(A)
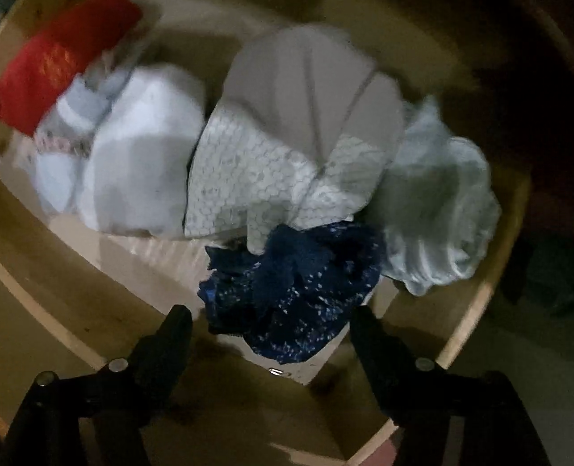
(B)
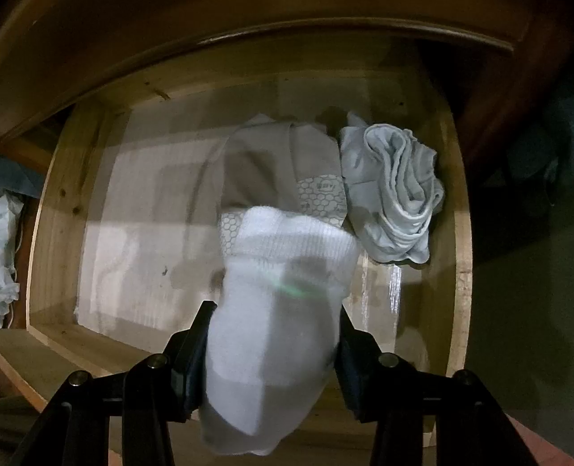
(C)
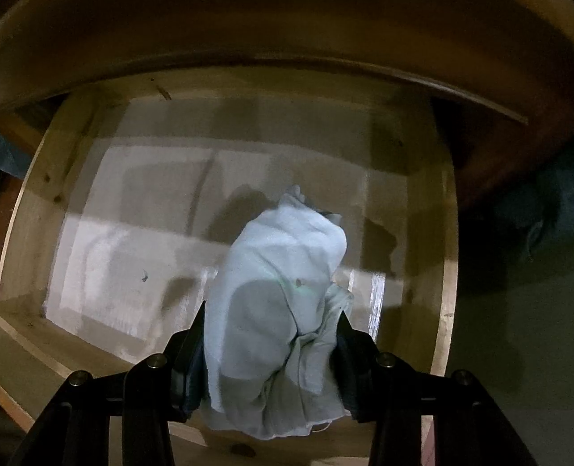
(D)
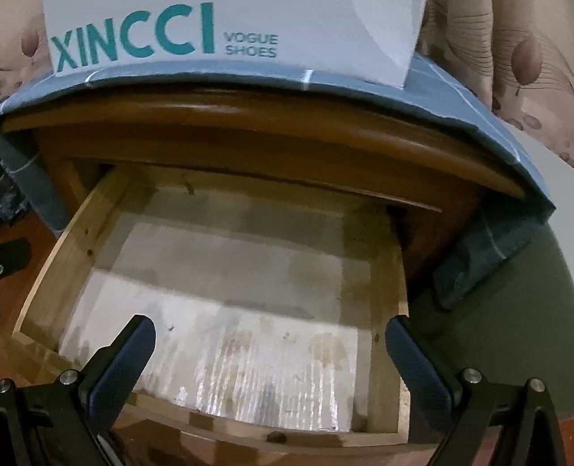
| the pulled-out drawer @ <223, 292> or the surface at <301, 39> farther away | the pulled-out drawer @ <223, 292> |
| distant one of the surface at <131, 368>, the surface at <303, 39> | the surface at <303, 39> |
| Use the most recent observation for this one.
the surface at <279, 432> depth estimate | 156 mm |
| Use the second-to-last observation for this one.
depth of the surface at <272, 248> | 102 mm |
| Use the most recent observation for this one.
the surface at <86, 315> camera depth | 247 mm |
